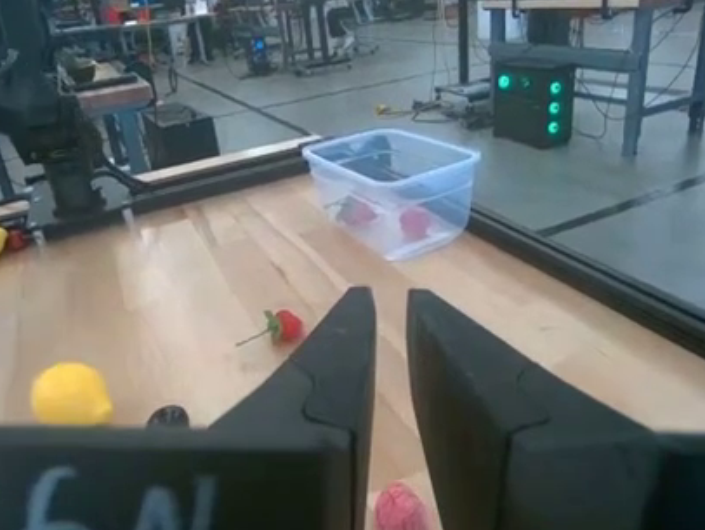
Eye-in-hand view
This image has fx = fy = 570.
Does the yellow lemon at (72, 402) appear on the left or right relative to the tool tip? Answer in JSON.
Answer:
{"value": "left"}
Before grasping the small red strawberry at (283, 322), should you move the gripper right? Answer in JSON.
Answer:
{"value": false}
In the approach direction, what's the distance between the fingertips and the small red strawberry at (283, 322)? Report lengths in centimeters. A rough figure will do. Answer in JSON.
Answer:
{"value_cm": 31}
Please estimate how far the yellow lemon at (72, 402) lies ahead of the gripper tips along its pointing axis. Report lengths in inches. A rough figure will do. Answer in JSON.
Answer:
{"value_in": 8}
